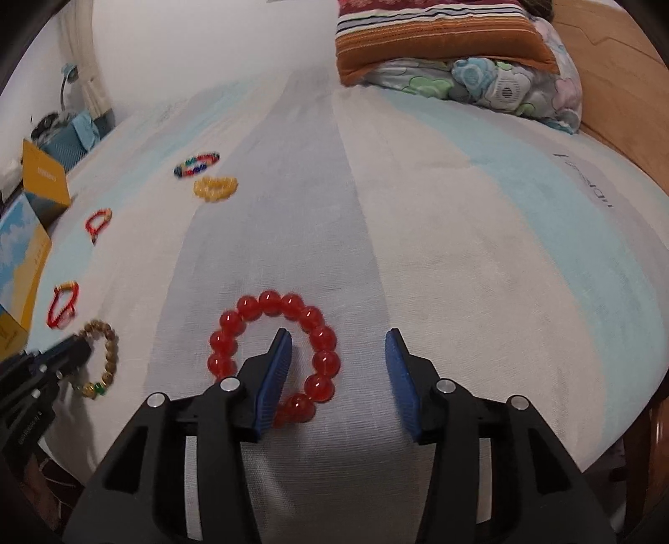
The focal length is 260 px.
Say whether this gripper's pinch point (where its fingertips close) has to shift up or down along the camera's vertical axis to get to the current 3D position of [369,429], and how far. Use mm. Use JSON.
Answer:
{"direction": "down", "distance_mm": 32}

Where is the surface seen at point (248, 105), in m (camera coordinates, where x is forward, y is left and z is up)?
(0.557, 0.253, 0.452)

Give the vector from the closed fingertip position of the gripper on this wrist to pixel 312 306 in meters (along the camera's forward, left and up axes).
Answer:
(0.009, 0.017, 0.018)

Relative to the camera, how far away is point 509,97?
437mm

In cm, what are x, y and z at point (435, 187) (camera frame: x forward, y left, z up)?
(21.0, -8.3, 7.6)

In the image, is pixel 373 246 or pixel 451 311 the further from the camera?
pixel 373 246

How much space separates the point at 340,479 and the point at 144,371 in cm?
12.4

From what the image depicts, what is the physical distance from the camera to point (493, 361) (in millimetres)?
111

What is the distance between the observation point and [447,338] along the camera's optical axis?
12.3 centimetres

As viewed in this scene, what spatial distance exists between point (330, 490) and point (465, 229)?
18.1 centimetres

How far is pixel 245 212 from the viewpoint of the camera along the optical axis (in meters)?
0.20

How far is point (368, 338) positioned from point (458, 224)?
112mm

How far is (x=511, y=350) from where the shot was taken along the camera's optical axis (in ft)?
0.37

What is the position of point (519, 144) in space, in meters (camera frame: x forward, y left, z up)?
(0.300, -0.283, 0.205)

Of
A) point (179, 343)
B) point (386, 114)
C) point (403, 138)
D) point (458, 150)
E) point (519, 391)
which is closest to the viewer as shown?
point (519, 391)

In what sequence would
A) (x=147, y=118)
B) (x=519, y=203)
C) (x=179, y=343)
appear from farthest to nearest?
(x=147, y=118) → (x=519, y=203) → (x=179, y=343)

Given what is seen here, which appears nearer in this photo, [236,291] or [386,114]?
[236,291]

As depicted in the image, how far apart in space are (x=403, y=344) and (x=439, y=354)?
2.7 centimetres

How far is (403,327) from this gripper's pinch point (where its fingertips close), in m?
0.03

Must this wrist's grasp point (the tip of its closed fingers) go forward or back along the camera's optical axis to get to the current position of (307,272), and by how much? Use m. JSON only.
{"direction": "forward", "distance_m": 0.027}

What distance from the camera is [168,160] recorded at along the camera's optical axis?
0.34 m

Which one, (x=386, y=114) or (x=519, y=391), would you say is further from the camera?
(x=386, y=114)

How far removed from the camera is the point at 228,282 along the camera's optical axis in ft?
0.50

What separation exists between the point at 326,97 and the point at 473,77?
38.5 centimetres

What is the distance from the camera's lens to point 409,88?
58.9 centimetres

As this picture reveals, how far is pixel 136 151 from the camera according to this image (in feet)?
1.54

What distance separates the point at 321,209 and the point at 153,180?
0.28 meters
